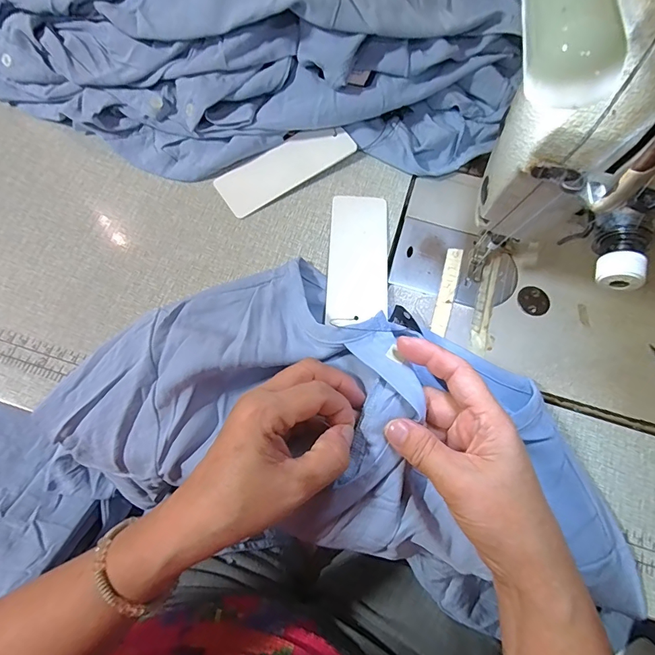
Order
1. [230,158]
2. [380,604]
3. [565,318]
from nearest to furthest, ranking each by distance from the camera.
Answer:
[565,318], [230,158], [380,604]

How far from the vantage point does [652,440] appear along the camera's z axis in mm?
287

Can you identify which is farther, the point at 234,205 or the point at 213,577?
the point at 213,577

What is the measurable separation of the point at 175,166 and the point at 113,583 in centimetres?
30.2

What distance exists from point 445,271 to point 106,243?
26.9cm

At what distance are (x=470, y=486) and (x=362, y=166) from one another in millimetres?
268

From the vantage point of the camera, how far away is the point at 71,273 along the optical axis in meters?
0.317

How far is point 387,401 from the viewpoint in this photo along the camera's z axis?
0.249 m

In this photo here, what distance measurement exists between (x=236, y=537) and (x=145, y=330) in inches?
5.83

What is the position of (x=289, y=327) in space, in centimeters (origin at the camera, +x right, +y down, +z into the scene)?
(-2.6, 0.0, 28.6)

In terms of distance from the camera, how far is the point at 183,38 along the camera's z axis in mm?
339

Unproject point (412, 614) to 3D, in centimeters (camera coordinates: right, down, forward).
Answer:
(7.9, 26.7, 38.4)

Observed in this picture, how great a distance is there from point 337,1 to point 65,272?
0.946ft

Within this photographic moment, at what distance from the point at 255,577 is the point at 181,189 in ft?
1.241

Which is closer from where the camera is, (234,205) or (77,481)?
(234,205)

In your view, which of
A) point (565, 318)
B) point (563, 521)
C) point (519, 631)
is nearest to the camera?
point (519, 631)

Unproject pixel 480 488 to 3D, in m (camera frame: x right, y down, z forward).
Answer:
(0.079, 0.083, 0.213)

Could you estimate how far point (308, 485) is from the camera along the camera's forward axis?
0.219m

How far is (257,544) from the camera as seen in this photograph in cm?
43.3

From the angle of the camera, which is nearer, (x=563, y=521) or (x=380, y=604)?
(x=563, y=521)

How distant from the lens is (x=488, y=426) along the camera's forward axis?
0.226m

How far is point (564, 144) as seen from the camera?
16.6 cm

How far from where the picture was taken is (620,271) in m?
0.188
